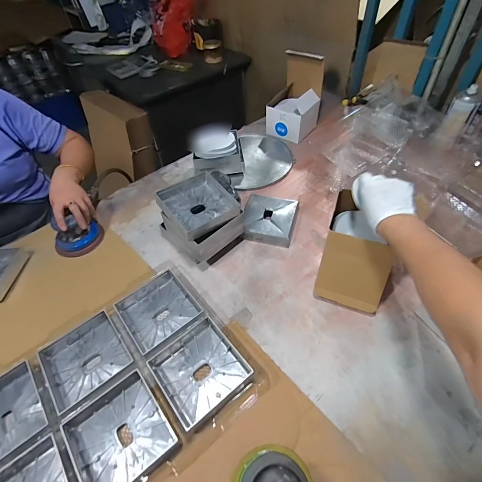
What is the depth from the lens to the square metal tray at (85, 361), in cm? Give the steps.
Edges: (48, 383), (120, 338)
Actual size parallel to the image plane ≈ 15.4 cm
Apparent size = √((120 − 48)² + (383 − 338)²) = 85 px
Focal length ≈ 300 px
Distance = focal length × actual size ÷ apparent size = 300 × 15.4 ÷ 85 = 54.4 cm
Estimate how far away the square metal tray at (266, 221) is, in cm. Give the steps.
Edges: (242, 214), (294, 225)
Actual size parallel to the image plane ≈ 13.3 cm
Apparent size = √((294 − 242)² + (225 − 214)²) = 53 px
Distance = focal length × actual size ÷ apparent size = 300 × 13.3 ÷ 53 = 75.3 cm
